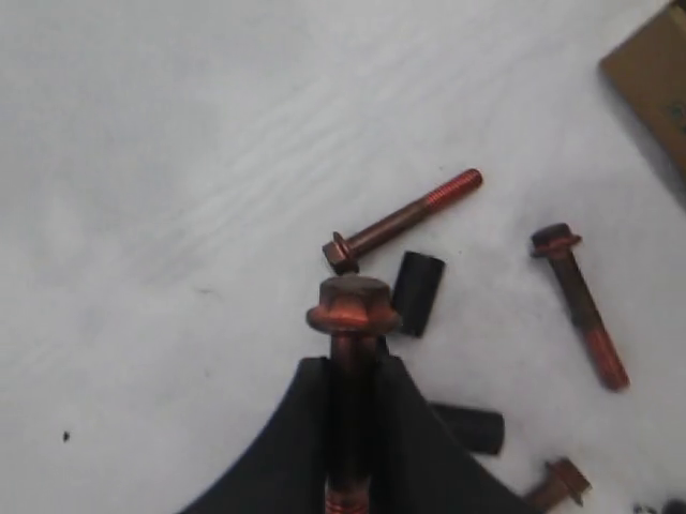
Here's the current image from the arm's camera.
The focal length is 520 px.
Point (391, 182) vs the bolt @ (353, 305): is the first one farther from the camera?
Yes

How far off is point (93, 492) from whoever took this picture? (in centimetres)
22.4 centimeters

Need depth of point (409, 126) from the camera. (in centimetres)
23.0 centimeters

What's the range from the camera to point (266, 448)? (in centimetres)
7.4 centimeters

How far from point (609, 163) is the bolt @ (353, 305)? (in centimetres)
17.8 centimeters

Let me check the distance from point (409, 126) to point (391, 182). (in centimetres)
2.6 centimeters

